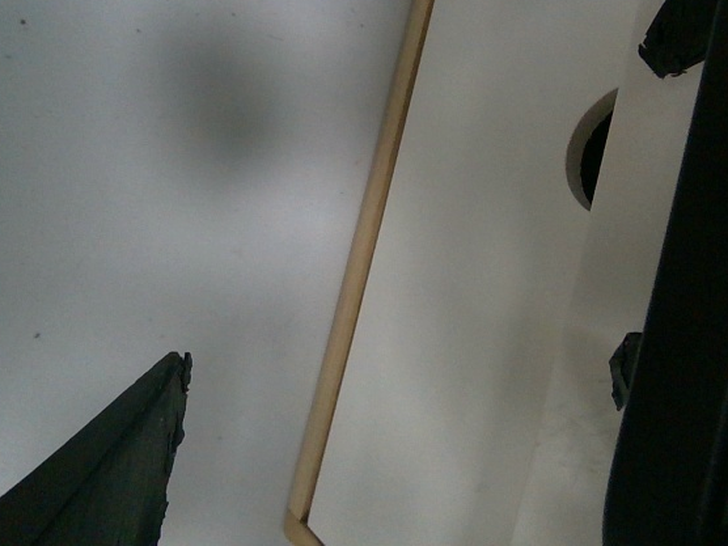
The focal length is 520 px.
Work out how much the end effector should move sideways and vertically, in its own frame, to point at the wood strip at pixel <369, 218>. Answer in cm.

Right by 0.6 cm / down by 3.8 cm

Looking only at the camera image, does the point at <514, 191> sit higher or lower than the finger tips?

Higher

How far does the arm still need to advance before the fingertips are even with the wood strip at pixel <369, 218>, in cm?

Approximately 12.9 cm

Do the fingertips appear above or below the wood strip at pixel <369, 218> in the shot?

Below

